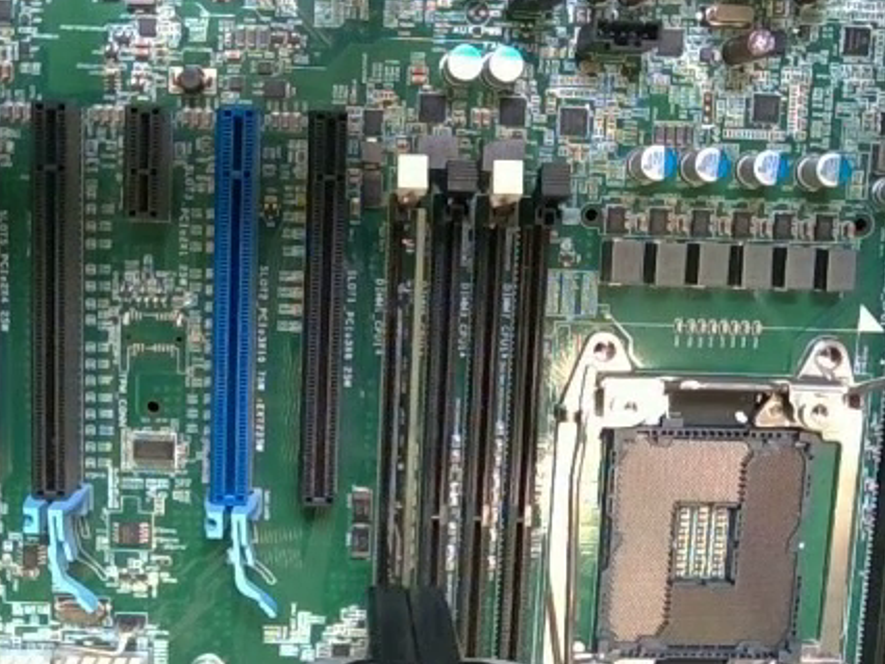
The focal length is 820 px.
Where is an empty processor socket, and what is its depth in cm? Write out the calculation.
Pixel: (709, 544)
Endpoints: (695, 655), (709, 431)
Size in the image = √((709 − 695)² + (655 − 431)²) = 224 px
Real size ≈ 5.8 cm
Depth = focal length × real size ÷ size in the image = 820 × 5.8 ÷ 224 = 21.2 cm
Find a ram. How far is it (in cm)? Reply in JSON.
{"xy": [402, 388], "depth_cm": 19.9}
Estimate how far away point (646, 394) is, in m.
0.200
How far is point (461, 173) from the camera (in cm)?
17.7
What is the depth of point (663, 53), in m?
0.195
